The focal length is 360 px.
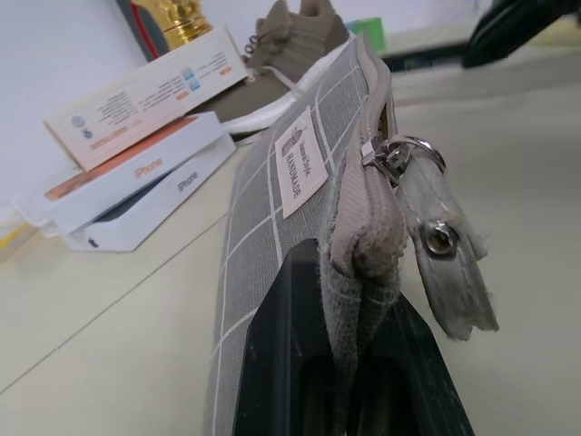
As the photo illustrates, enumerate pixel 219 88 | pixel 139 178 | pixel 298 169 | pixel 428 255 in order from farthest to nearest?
pixel 219 88
pixel 139 178
pixel 298 169
pixel 428 255

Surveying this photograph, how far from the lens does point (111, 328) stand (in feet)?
0.704

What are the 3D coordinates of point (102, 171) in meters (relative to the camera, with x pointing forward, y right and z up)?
(0.326, -0.173, 0.044)

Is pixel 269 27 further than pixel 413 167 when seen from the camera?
Yes

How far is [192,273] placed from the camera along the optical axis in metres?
0.233

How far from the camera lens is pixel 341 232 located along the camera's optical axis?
60 millimetres

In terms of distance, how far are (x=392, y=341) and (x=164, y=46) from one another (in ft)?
1.946

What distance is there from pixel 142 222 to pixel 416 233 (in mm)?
283

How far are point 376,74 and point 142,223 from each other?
24.8 cm

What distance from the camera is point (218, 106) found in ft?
1.367

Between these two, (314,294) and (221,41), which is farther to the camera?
(221,41)

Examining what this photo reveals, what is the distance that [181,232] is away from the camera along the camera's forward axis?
0.954 ft

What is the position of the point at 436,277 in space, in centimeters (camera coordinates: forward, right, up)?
(6.3, 2.6, -1.0)

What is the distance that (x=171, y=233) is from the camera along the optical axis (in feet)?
0.969

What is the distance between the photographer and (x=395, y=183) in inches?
2.85

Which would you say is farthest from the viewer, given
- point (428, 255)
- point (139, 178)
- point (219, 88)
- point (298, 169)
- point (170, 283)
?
point (219, 88)

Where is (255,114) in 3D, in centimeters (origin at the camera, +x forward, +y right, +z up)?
(41.9, -4.1, 12.2)

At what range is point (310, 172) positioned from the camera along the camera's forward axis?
12.7cm

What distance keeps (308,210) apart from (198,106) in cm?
34.0

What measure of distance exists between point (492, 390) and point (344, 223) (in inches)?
3.40

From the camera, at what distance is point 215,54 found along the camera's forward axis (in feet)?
1.302

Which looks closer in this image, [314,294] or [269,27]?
[314,294]

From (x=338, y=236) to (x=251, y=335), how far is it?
0.079ft
